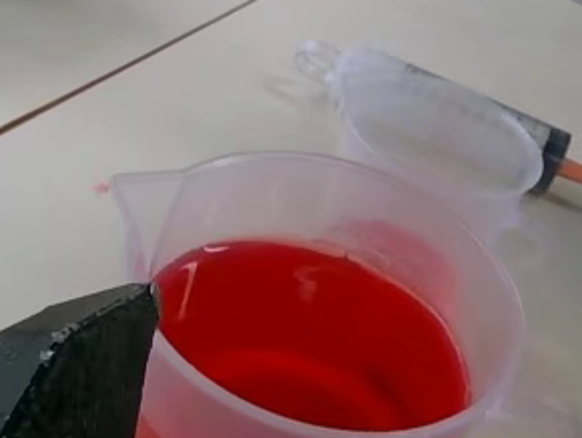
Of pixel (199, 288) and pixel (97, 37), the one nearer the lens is pixel (199, 288).
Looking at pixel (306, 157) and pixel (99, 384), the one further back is pixel (306, 157).
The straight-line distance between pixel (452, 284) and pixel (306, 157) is 5.2 centimeters.
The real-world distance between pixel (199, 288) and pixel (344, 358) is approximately 5.0 centimeters.
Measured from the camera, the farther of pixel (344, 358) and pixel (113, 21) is pixel (113, 21).
